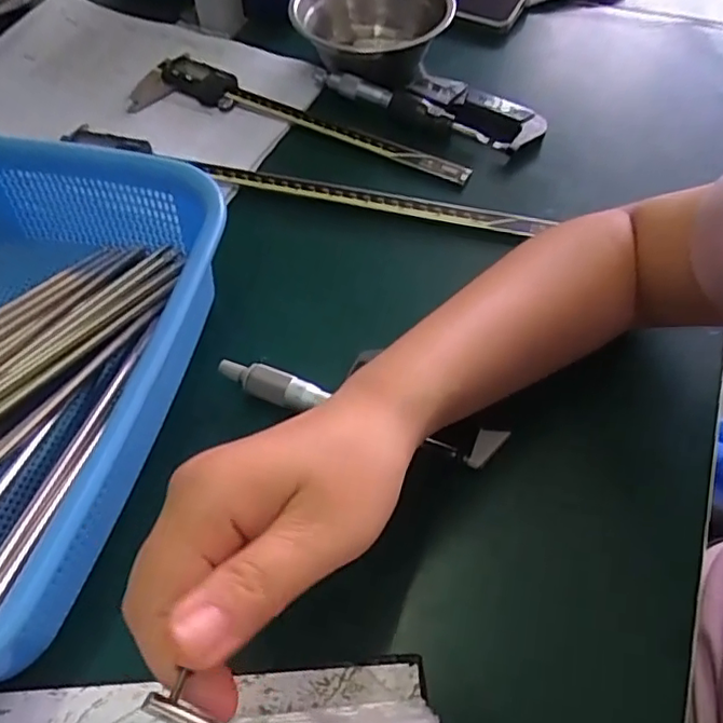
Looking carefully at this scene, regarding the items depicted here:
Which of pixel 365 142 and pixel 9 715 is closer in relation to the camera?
pixel 9 715

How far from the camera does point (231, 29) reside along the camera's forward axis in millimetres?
542

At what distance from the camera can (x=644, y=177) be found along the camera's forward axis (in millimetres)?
482

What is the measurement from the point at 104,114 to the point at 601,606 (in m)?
0.52

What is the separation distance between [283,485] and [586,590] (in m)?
0.29

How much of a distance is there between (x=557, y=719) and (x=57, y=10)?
0.68 metres

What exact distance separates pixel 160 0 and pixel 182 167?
319mm

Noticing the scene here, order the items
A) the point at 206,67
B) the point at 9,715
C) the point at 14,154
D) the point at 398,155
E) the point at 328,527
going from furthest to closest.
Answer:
the point at 206,67 > the point at 398,155 > the point at 14,154 > the point at 9,715 > the point at 328,527

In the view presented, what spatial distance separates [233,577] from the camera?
0.578ft

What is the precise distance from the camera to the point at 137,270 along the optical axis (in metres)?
0.38

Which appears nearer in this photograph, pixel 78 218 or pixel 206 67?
pixel 78 218

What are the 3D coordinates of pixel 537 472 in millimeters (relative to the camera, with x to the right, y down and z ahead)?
(112, 70, 398)

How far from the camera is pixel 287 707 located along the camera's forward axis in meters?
0.27

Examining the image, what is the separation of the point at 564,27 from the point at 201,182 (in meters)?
0.39

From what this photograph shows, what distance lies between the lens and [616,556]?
0.40 metres

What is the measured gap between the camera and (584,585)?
1.336 ft

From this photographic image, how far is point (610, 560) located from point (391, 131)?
332 mm

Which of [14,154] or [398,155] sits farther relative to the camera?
[398,155]

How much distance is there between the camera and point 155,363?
0.36m

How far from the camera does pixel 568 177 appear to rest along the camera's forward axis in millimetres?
471

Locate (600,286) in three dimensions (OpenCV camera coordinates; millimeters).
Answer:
(114, -36, 301)

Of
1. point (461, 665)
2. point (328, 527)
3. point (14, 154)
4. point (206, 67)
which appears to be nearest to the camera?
point (328, 527)

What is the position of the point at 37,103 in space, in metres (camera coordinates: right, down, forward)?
(-0.264, -0.210, 0.511)
